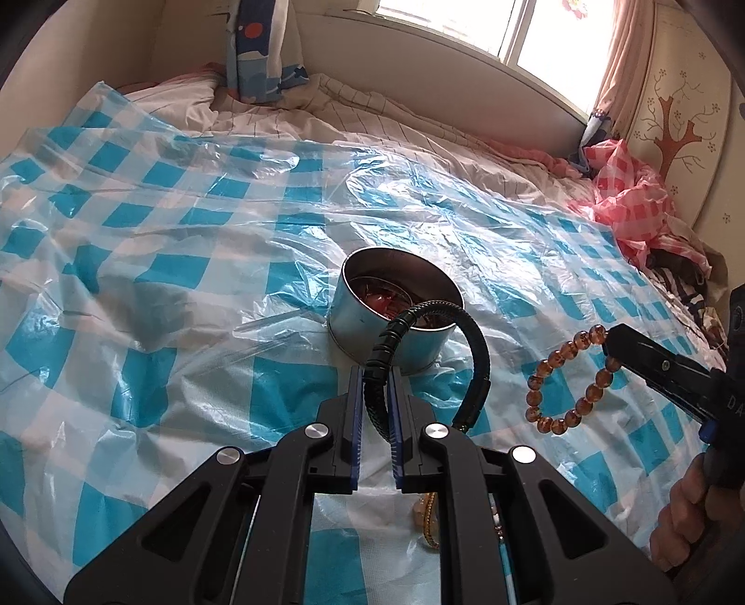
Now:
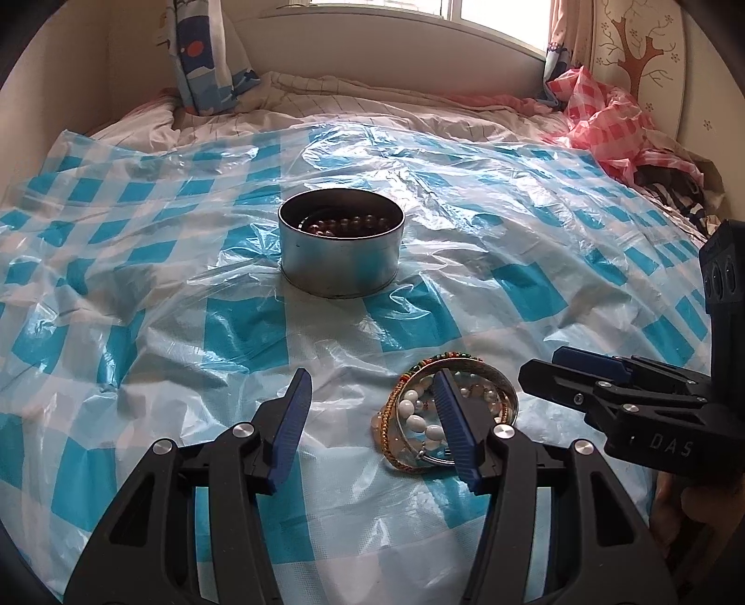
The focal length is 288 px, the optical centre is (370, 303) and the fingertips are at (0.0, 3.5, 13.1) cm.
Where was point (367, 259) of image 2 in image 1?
[421, 340]
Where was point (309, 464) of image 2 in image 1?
[365, 544]
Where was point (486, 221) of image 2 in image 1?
[521, 309]
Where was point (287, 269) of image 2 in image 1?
[339, 332]
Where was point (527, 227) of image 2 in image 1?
[556, 324]
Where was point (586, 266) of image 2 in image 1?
[598, 370]
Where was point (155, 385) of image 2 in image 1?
[193, 444]
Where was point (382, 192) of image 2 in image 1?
[430, 256]
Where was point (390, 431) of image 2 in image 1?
[432, 517]
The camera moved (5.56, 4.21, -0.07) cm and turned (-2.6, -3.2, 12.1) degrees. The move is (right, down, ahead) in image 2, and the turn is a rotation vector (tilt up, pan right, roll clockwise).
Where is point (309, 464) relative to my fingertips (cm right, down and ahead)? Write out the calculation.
In image 1: (365, 544)
Lens distortion: too large to triangulate
Estimated depth ≈ 11.3 cm
Right of the camera ≈ -2.7 cm
Down from the camera ≈ 7.3 cm
From the fingertips = (right, down, depth) - fingertips = (-2.7, 7.3, 11.3) - (0.0, 3.5, 13.1) = (-2.7, 3.8, -1.8) cm
If I closed now, would that point be between the fingertips? no
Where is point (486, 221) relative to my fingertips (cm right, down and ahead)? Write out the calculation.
In image 1: (521, 309)
Lens distortion: too large to triangulate
Estimated depth ≈ 27.3 cm
Right of the camera ≈ 12.1 cm
Down from the camera ≈ -8.5 cm
From the fingertips = (right, down, depth) - fingertips = (12.1, -8.5, 27.3) - (0.0, 3.5, 13.1) = (12.1, -12.0, 14.2) cm
If I closed now, would that point be between the fingertips? no
